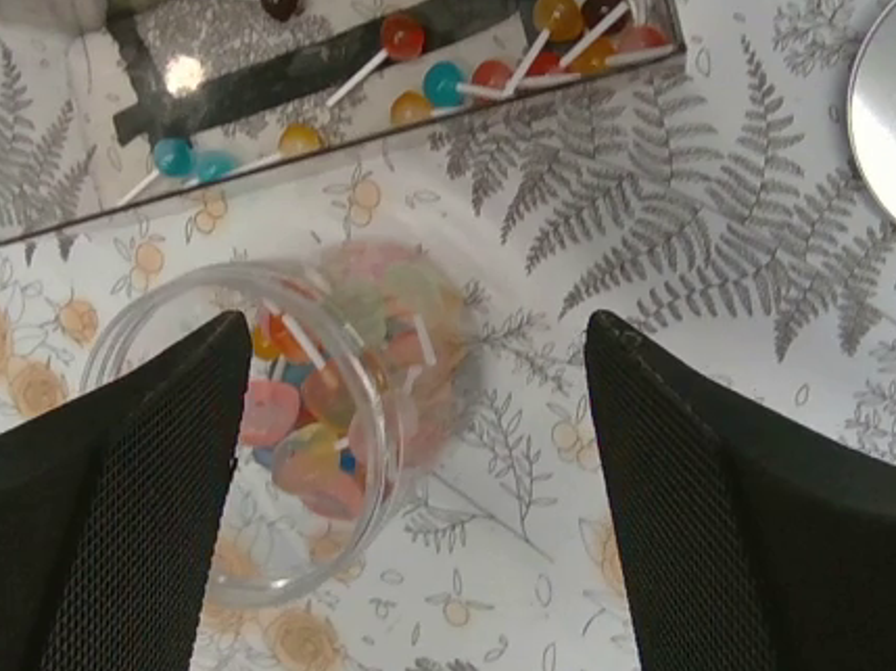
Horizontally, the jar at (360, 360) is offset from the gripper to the left.
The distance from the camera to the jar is 19 centimeters.
